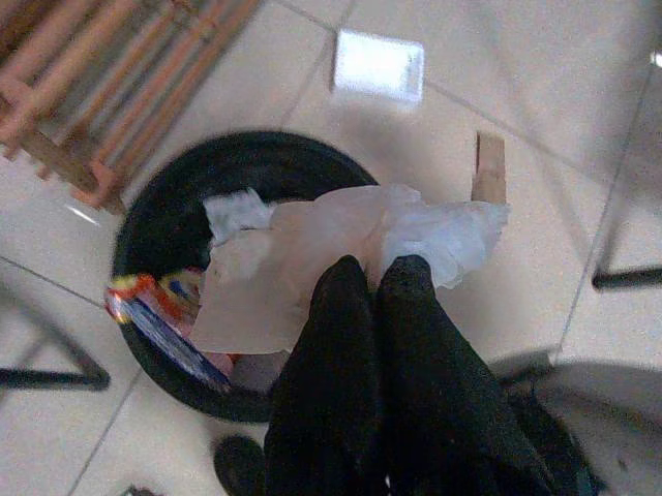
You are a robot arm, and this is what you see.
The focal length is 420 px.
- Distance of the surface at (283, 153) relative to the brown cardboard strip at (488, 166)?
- About 45.5 cm
